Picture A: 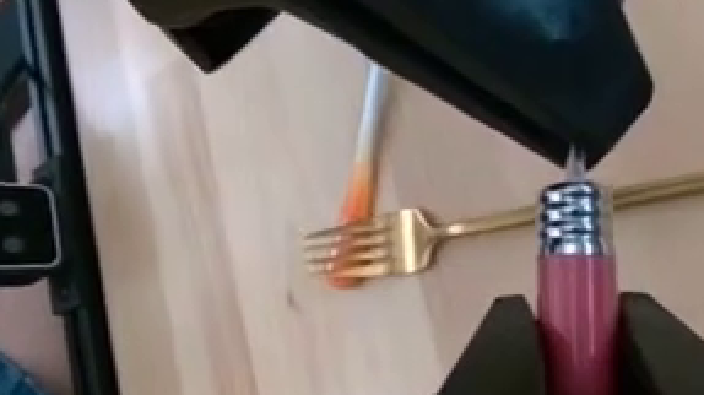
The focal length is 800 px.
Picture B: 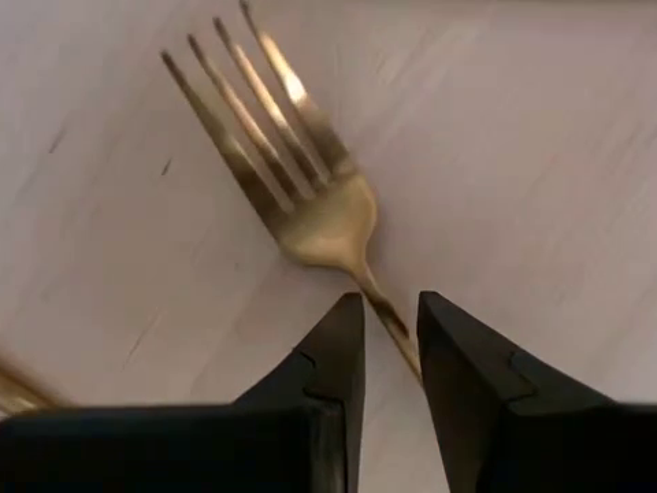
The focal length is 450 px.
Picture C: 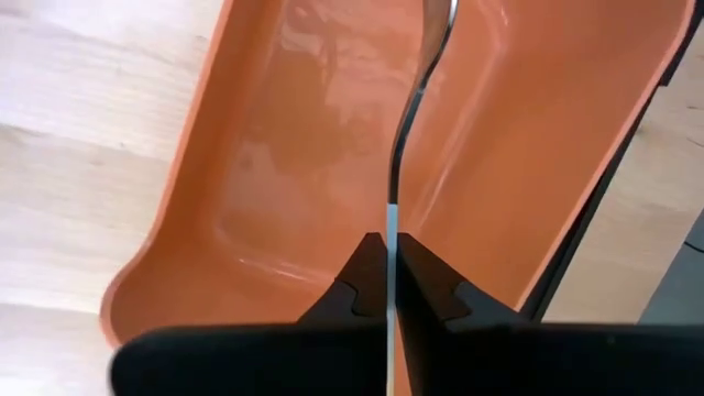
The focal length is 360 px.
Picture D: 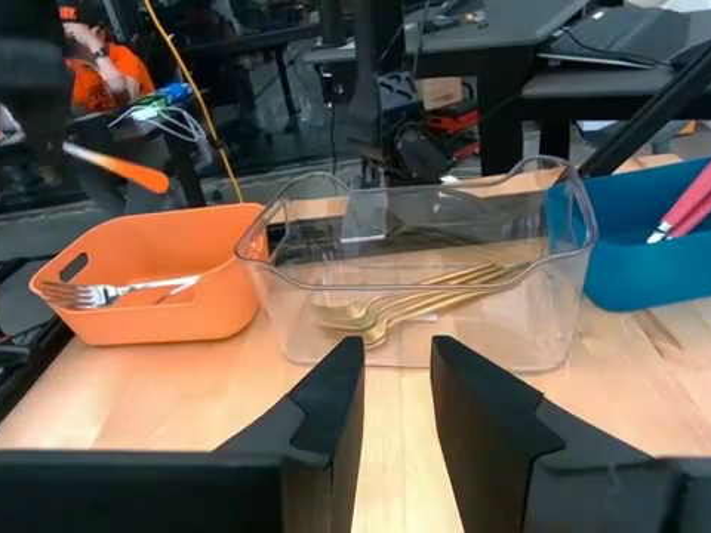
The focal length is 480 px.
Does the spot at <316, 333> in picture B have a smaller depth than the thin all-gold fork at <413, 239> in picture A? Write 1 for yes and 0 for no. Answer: 1
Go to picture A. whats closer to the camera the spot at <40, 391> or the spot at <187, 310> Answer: The spot at <187, 310>.
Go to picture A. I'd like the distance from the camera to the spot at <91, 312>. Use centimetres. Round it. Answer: 42 centimetres.
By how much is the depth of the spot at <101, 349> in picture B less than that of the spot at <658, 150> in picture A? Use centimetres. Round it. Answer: 13 centimetres.
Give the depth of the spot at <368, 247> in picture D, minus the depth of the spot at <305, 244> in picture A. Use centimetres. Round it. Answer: 19 centimetres.
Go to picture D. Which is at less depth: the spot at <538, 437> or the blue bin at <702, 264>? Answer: The spot at <538, 437>.
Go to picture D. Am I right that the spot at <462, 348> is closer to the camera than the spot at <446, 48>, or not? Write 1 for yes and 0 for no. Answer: 1
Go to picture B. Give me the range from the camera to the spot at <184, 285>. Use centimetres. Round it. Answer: 11 centimetres.
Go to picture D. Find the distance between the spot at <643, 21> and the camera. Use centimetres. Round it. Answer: 91 centimetres.
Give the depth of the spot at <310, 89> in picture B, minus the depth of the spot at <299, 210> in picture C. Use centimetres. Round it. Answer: -9 centimetres.
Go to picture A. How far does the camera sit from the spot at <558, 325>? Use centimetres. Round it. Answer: 9 centimetres.
